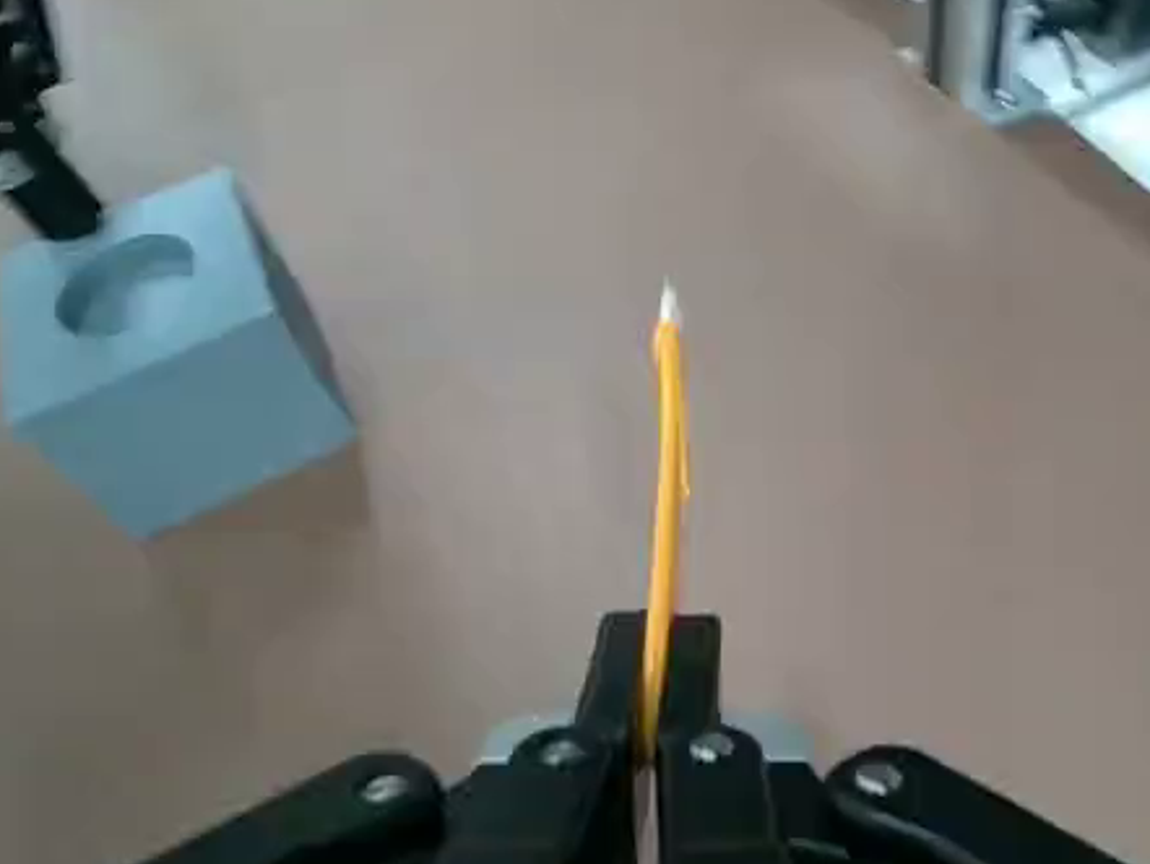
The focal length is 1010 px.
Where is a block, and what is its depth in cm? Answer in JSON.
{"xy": [162, 355], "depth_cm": 32.7}
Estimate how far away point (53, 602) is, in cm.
36.4
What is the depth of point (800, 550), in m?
0.346
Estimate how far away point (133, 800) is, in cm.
31.4
